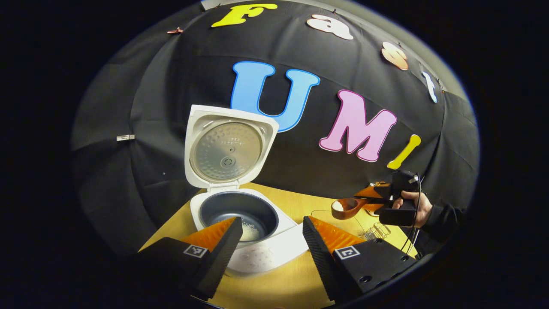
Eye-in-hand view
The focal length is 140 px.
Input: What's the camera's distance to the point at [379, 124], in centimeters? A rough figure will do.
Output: Approximately 48 cm
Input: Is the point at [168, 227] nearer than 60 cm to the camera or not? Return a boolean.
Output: True
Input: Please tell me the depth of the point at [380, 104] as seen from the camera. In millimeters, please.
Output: Approximately 433 mm
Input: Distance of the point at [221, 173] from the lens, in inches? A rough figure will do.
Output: Approximately 14 in
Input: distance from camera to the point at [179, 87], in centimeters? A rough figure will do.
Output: Approximately 44 cm
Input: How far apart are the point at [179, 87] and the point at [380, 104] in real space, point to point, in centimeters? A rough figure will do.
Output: Approximately 92 cm
